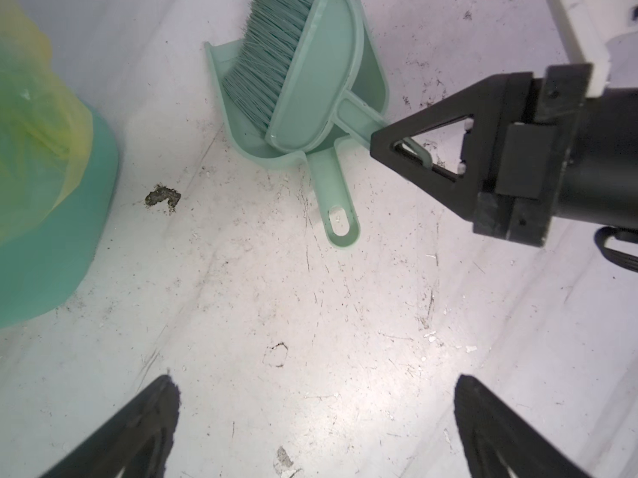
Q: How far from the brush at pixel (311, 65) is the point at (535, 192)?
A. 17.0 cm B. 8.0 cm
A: A. 17.0 cm
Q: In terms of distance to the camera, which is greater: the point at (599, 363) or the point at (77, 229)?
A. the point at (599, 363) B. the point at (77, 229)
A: A. the point at (599, 363)
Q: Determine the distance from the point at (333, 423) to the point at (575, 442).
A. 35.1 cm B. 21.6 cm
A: B. 21.6 cm
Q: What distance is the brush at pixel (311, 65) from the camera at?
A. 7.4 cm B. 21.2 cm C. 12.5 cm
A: B. 21.2 cm
